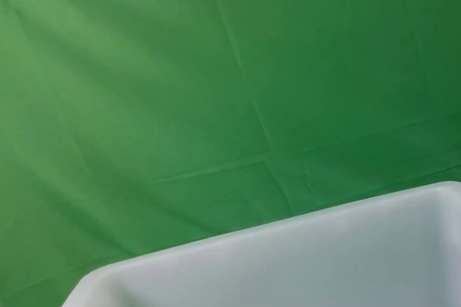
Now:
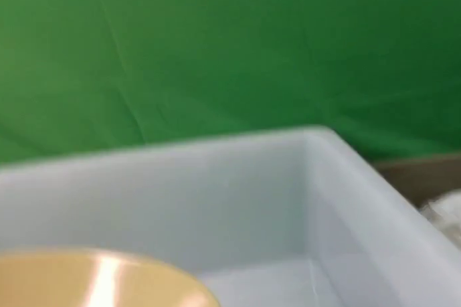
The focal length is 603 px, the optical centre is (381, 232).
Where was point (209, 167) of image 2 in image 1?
[352, 230]
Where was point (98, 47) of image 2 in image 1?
[250, 133]
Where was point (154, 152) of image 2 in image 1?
[303, 221]
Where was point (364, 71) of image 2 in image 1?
out of view
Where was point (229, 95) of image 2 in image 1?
[365, 162]
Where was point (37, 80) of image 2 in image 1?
[200, 168]
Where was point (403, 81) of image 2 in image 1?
out of view
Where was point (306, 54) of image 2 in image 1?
[432, 114]
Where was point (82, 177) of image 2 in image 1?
[243, 250]
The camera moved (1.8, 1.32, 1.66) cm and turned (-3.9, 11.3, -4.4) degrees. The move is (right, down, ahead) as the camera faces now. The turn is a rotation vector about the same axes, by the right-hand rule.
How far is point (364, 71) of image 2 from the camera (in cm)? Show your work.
In image 1: out of view, so can't triangulate
Depth ≈ 69.4 cm
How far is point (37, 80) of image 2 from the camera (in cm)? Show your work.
In image 1: (200, 168)
Lens distortion: small
Corrected for the turn = (200, 168) rotated by (3.9, -11.3, 4.4) degrees = (65, 99)
Disparity in x = 65 - 37 = 28 px
Pixels from centre = 65 - 381 = -316 px
Depth = (focal length · move right - pixels from centre · move ahead) / disparity = (603 · 1.8 - (-316) · 1.66) / 28 = (1085.4 - (-524.56)) / 28 = 1609.96 / 28 = 57.5 cm
